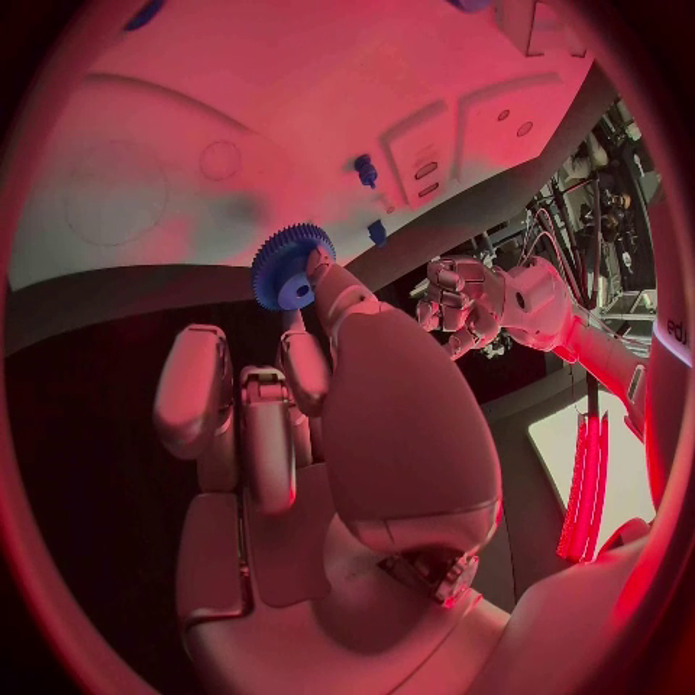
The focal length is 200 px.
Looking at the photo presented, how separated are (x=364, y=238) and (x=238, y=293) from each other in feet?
0.613

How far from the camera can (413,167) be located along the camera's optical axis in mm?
136

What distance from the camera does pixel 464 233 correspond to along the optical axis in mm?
430

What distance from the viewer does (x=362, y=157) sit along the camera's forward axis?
11.9 centimetres

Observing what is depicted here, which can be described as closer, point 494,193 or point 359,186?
point 359,186

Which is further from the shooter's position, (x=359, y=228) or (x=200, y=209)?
(x=359, y=228)

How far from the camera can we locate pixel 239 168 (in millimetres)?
87

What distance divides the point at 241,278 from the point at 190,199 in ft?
0.448

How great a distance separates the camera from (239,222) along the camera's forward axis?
12.8 cm

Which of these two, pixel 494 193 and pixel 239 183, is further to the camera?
pixel 494 193

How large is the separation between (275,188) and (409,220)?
0.208 m

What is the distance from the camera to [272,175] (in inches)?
4.15

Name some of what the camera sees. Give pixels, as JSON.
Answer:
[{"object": "gear", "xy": [290, 270]}]

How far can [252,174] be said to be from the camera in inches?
3.79

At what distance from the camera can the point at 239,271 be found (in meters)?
0.202

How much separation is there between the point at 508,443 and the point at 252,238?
271.5cm

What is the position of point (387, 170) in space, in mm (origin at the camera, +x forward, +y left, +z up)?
(141, -40, 124)

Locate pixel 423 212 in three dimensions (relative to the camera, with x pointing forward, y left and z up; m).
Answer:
(0.243, -0.118, 0.157)
